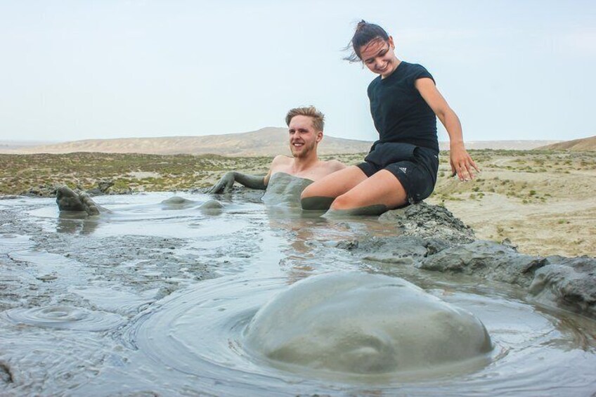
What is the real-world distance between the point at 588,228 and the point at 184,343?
622cm

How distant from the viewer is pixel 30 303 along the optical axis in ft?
8.18

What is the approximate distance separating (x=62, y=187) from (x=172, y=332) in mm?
4188

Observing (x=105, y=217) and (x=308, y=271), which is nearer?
(x=308, y=271)

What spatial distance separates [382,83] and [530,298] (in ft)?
10.8

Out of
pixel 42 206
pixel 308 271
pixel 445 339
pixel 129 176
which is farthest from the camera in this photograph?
pixel 129 176

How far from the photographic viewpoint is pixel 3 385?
1648 mm

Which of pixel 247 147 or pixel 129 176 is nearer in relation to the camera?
pixel 129 176

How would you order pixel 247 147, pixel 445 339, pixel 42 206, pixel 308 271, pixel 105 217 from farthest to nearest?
pixel 247 147, pixel 42 206, pixel 105 217, pixel 308 271, pixel 445 339

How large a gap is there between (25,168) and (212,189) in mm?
10216

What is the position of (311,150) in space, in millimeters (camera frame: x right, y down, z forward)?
(152, -538, 6973)

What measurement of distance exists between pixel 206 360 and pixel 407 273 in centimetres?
144

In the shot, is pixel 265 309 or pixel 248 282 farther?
pixel 248 282

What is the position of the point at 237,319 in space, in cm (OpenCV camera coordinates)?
(-22, 44, 227)

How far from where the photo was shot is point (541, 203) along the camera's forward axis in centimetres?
908

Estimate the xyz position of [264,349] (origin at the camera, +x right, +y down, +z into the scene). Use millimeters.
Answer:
(-102, 464, 1928)

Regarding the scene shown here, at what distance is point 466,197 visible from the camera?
9.97 m

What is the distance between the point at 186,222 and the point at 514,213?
188 inches

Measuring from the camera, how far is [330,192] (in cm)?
595

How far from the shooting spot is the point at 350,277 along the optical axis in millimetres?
2188

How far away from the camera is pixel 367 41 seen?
5.29m

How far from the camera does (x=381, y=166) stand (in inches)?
228

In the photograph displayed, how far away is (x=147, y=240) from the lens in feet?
13.8
